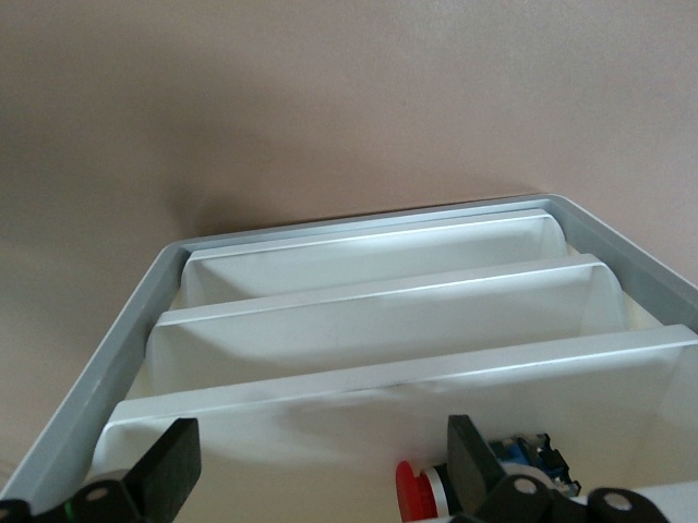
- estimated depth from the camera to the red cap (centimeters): 18.9
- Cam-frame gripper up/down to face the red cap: down
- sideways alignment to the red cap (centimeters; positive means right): +3.9
